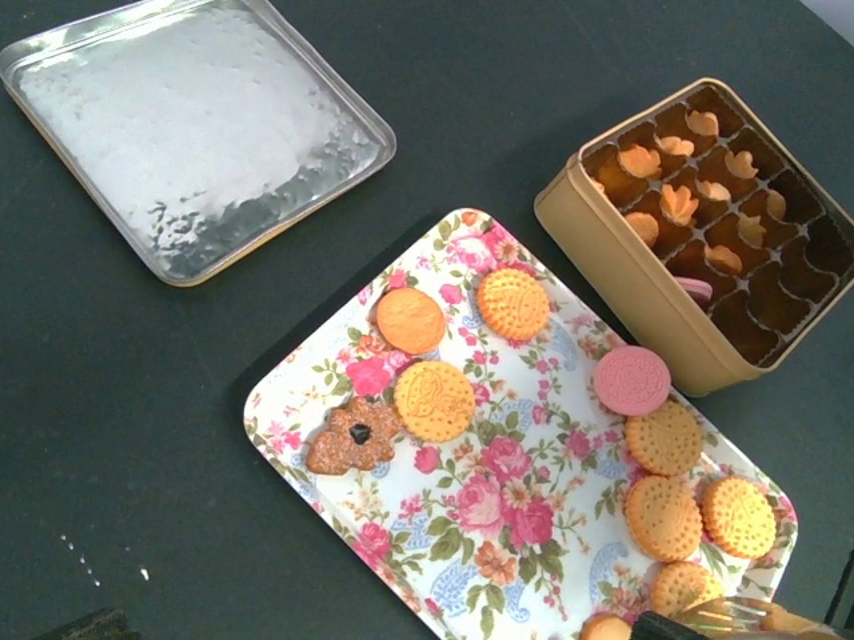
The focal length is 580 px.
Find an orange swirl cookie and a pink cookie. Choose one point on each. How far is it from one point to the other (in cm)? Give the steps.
Orange swirl cookie: pixel (510, 292), depth ~ 36.7 cm
Pink cookie: pixel (631, 372), depth ~ 36.6 cm
Gap in the image plane ~ 9.2 cm
Depth gap = 36.7 - 36.6 = 0.1 cm
Total distance = sqrt(gap in the image plane**2 + depth gap**2) = sqrt(9.2**2 + 0.1**2) = 9.2 cm
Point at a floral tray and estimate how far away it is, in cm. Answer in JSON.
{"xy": [482, 523], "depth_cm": 31.7}
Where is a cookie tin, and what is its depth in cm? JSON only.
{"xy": [192, 110], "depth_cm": 37.1}
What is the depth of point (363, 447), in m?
0.307
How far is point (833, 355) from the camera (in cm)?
44.3
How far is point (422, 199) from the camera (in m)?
0.394
